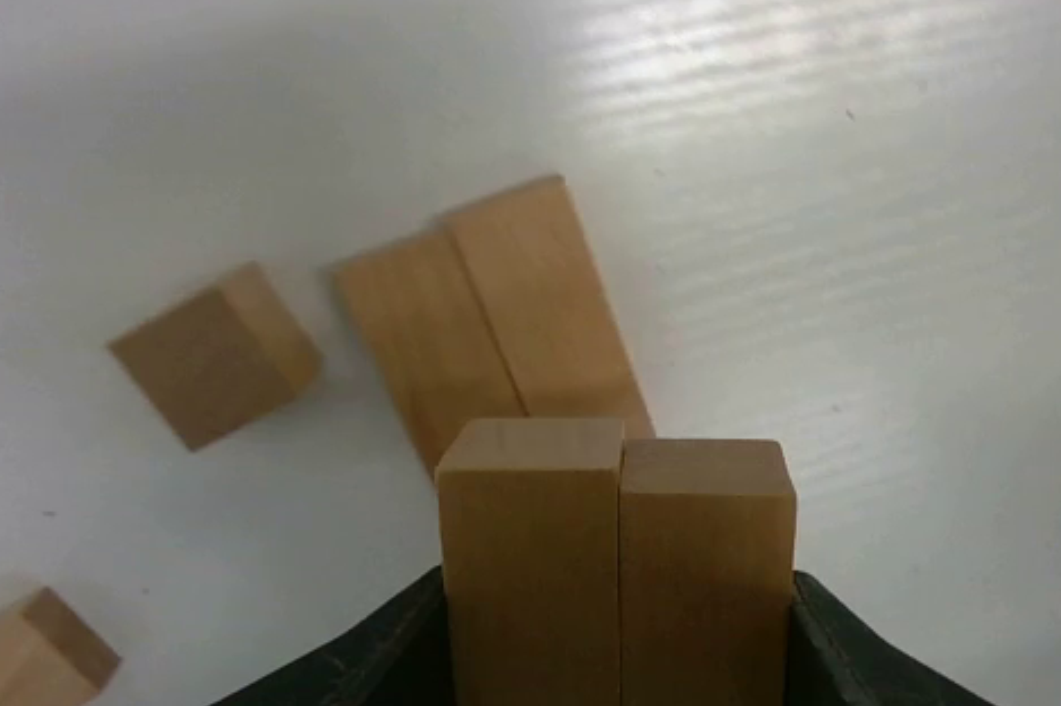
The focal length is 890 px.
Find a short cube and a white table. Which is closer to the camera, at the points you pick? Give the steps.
Short cube: at (216, 354), depth ≈ 16.3 cm
White table: at (1021, 207), depth ≈ 20.1 cm
Depths: 16.3 < 20.1
Answer: short cube
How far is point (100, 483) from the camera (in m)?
0.193
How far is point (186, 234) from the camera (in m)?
0.176
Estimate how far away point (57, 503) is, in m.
0.193
